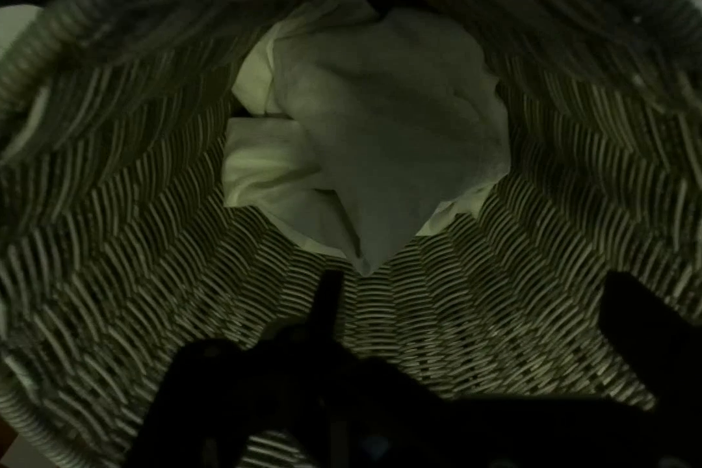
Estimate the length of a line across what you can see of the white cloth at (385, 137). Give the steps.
Physical span: about 18.7 cm
Endpoints: (239, 74), (493, 184)
Apparent span = sqrt((493 - 239)^2 + (184 - 74)^2) = 277 px
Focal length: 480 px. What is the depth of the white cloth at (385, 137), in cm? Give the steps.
Depth = focal length * physical span / apparent span = 480 * 18.7 / 277 = 32.4 cm
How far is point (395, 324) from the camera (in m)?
0.338
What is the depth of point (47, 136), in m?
0.137
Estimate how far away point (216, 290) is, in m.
0.299
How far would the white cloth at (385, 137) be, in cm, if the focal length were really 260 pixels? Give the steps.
Depth = focal length * physical span / apparent span = 260 * 18.7 / 277 = 17.6 cm
